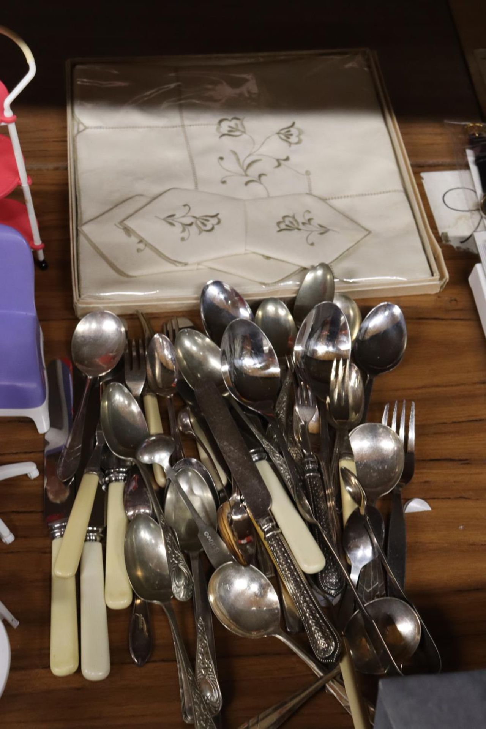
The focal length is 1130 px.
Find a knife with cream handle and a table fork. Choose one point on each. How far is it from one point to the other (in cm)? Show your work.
Knife with cream handle: pixel (57, 521), depth ~ 77.4 cm
Table fork: pixel (397, 502), depth ~ 79.1 cm
Offset in the image plane ~ 23.6 cm
Depth offset = 79.1 - 77.4 = 1.7 cm
Distance = sqrt(offset in the image plane**2 + depth offset**2) = sqrt(23.6**2 + 1.7**2) = 23.7 cm
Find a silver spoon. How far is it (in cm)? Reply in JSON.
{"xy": [194, 549], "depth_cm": 75.2}
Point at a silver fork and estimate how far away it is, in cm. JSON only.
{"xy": [315, 489], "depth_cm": 77.8}
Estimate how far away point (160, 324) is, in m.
0.907
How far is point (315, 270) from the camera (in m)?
0.908
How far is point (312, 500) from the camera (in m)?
0.772
